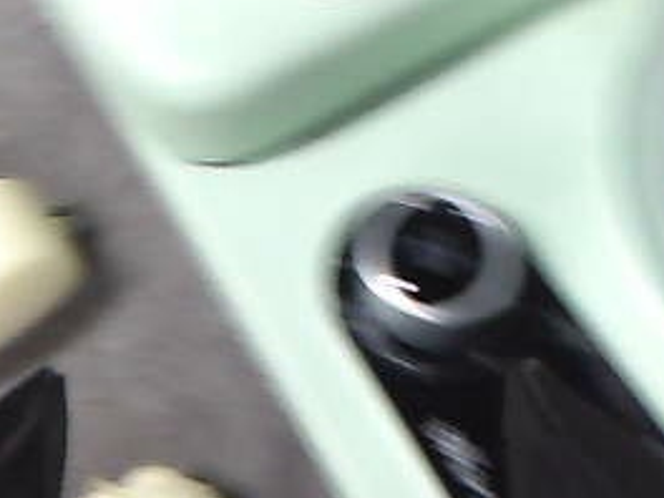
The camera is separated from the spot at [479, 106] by 29.5 centimeters.
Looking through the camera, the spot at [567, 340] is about 27.0 centimeters away.
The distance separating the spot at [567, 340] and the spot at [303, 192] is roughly 7.3 centimeters.
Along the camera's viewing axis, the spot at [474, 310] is 25.3 centimeters out.
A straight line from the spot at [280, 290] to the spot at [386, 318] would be 3.0 centimeters long.
